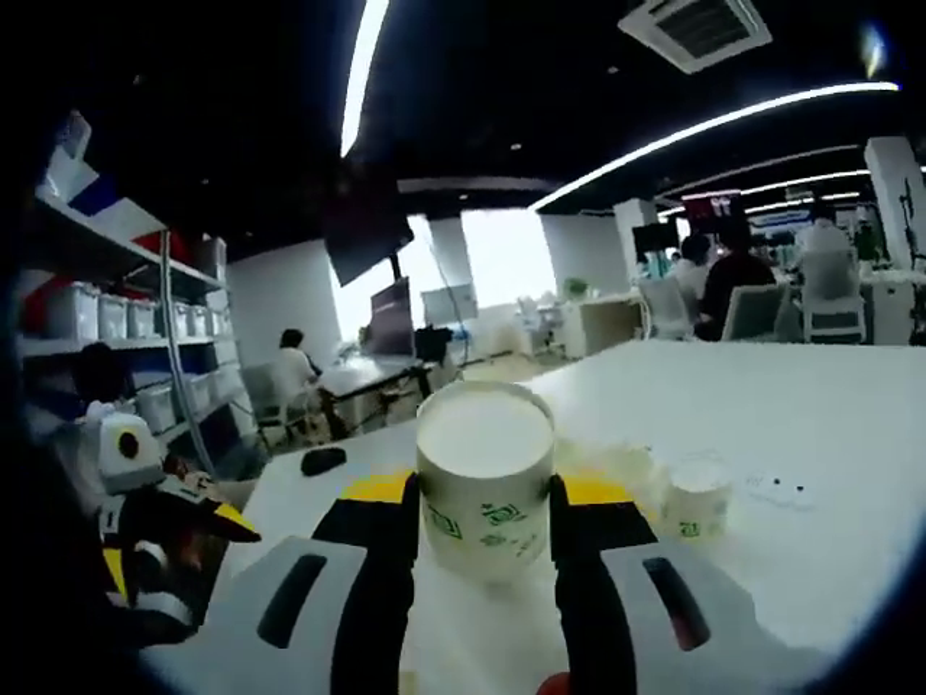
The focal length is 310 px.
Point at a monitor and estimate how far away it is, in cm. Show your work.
Location: (391, 304)
Endpoints: (390, 285), (390, 355)
Size in the image = 355 − 285 = 70 px
True size ≈ 22.4 cm
Depth = focal length × true size / size in the image = 310 × 22.4 / 70 = 99.2 cm
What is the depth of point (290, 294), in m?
3.928
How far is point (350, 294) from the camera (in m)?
4.306
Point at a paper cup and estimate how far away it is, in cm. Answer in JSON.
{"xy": [483, 430], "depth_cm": 10.6}
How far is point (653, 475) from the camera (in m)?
0.214
